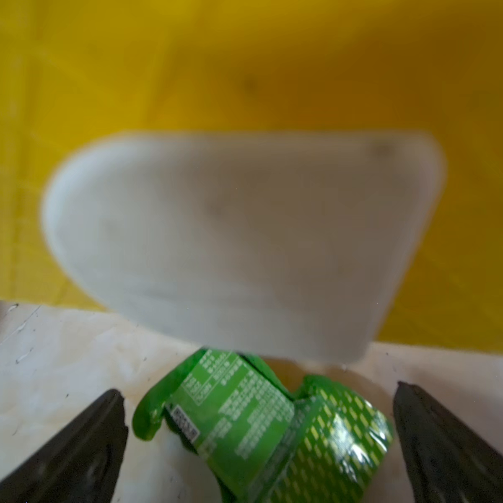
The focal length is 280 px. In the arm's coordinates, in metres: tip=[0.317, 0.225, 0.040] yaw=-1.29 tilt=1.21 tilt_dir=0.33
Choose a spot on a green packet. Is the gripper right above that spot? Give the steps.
Green packet: pixel (286, 447)
Where the gripper would land: (266, 412)
Gap right in the image: about 0.006 m
Gap up in the image: about -0.010 m
Image right, in the arm's axes = (cos(yaw), sin(yaw)) = (cos(-1.29), sin(-1.29)) = (0.277, -0.961)
Image up, in the arm's axes = (-sin(yaw), cos(yaw)) = (0.961, 0.277)
Move = gap right * image right + gap up * image up = 0.006 * (0.277, -0.961) + (-0.010) * (0.961, 0.277) = (-0.008, -0.009) m
Target = tip + move = (0.317, 0.225) + (-0.008, -0.009) = (0.309, 0.216) m
Distance to move = sqrt((-0.008)^2 + (-0.009)^2) = 0.012 m
Lined up (within 0.02 m)? 0.012 < 0.02, so yes
